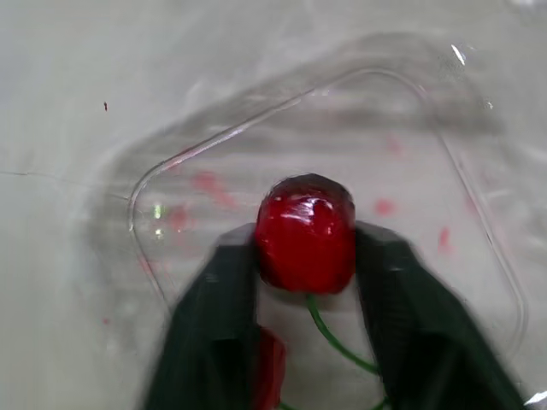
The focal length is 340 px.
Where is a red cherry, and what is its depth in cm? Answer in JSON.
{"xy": [306, 232], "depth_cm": 8.4}
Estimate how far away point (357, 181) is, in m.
0.12
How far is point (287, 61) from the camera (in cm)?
11.7
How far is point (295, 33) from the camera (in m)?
0.12
